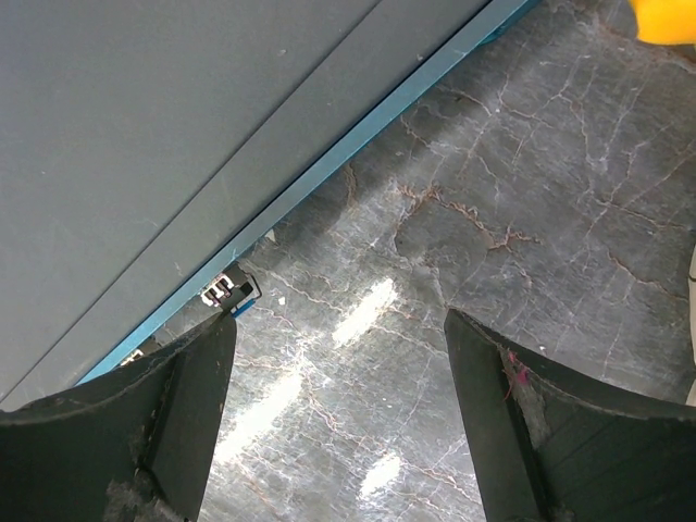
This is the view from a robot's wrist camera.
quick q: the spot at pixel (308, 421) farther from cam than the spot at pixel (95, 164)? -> yes
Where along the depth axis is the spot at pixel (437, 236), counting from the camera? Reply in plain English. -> From where the picture was taken, the spot at pixel (437, 236) is about 15.2 centimetres away.
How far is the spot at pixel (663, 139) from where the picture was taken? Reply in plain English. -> The camera's distance to the spot at pixel (663, 139) comes out to 12.3 centimetres.
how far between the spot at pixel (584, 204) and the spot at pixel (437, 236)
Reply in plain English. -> The actual distance between the spot at pixel (584, 204) and the spot at pixel (437, 236) is close to 4.8 centimetres.
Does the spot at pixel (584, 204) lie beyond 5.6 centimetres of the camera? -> yes
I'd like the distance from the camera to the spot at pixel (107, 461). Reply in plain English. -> The camera is separated from the spot at pixel (107, 461) by 6.9 centimetres.
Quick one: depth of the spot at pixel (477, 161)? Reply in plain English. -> From the lens, the spot at pixel (477, 161) is about 14.0 centimetres away.
